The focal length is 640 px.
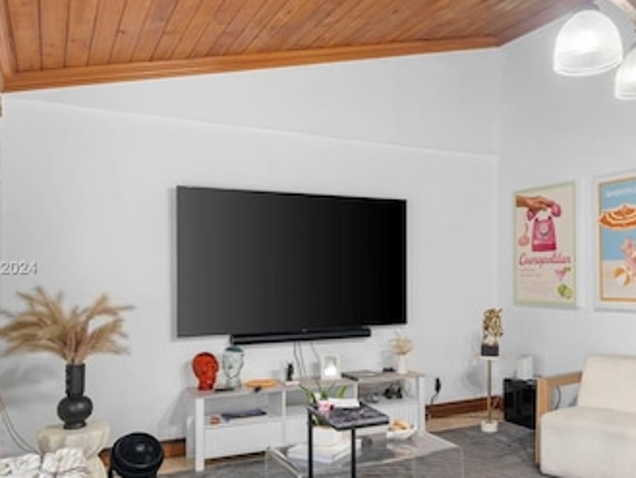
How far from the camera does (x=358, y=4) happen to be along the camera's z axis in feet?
13.1

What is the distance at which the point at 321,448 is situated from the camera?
320 centimetres

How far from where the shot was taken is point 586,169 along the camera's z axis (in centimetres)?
456

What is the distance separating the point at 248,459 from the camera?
4.31 m

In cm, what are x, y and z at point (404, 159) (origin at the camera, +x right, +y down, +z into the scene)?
(74, -66, 528)

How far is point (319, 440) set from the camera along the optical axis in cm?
329

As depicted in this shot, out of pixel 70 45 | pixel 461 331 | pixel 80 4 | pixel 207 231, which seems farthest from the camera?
pixel 461 331

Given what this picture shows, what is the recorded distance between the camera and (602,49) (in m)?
1.95

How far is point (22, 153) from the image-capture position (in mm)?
4264

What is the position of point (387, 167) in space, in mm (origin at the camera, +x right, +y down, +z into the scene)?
(583, -582, 5219)

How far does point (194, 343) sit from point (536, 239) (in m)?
2.77

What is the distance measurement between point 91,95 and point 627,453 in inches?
155

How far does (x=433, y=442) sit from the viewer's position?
10.8 feet

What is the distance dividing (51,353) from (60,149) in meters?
1.27

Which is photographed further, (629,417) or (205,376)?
(205,376)

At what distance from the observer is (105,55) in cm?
413

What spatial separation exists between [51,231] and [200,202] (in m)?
0.92

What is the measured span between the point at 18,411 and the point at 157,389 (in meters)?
0.80

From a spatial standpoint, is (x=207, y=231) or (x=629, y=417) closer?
(x=629, y=417)

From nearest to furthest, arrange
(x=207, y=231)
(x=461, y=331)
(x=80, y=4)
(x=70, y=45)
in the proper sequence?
1. (x=80, y=4)
2. (x=70, y=45)
3. (x=207, y=231)
4. (x=461, y=331)

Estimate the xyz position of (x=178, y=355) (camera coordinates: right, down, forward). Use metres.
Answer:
(-0.93, 0.80, 4.50)

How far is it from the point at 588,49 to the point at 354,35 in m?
2.97

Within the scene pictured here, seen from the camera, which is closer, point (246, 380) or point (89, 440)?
point (89, 440)
